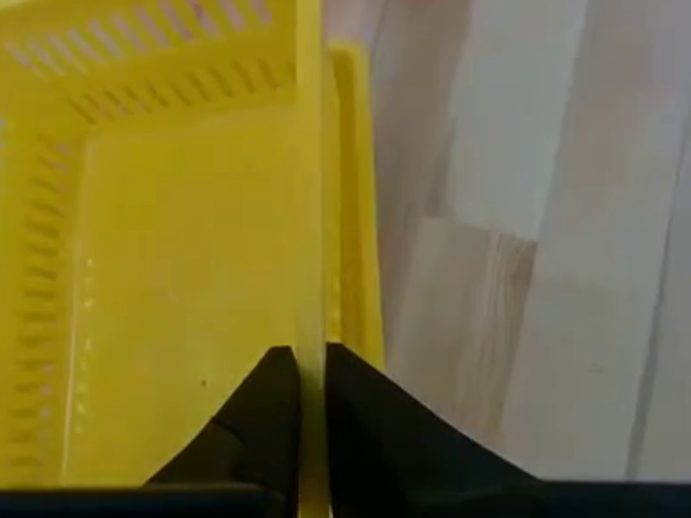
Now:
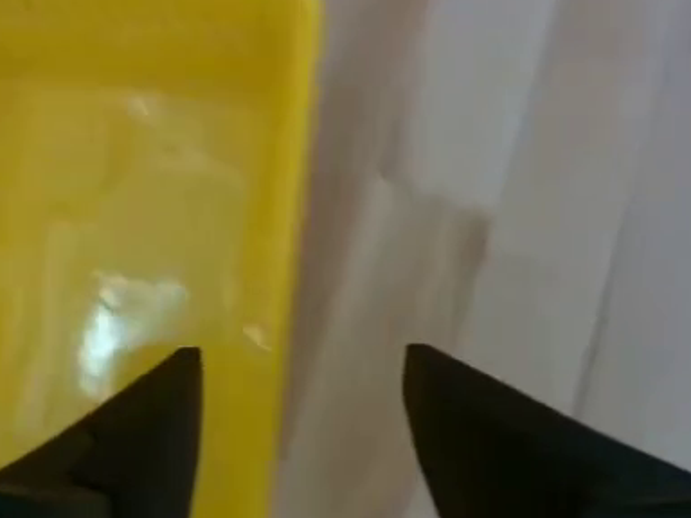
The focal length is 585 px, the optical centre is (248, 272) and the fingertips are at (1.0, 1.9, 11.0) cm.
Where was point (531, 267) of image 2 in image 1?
[580, 283]
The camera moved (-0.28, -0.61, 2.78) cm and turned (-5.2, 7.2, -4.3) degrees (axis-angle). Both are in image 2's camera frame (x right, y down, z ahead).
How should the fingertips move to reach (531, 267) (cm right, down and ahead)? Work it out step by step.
Same point in image 1: (580, 283)
Lens distortion: small
Without the rotation = (580, 283) rotated by (5.2, -7.2, 4.3) degrees = (489, 252)
Disparity in x = 489 - 531 = -42 px
Pixels from centre = 489 - 248 = 241 px
Depth = (focal length * move right - pixels from centre * move ahead) / disparity = (585 * (-0.28) - 241 * 2.78) / (-42) = (-163.8 - 669.98) / (-42) = -833.78 / (-42) = 19.9 cm
Right of the camera = (x - centre x) * depth / focal length = (531 - 248) * 19.9 / 585 = 9.6 cm
Down from the camera = (y - centre y) * depth / focal length = (267 - 272) * 19.9 / 585 = -0.2 cm
From the fingertips = (right, down, depth) - fingertips = (9.6, -0.2, 19.9) - (1.0, 1.9, 11.0) = (8.6, -2.1, 8.9) cm
Would the fingertips close on that exact spot? no
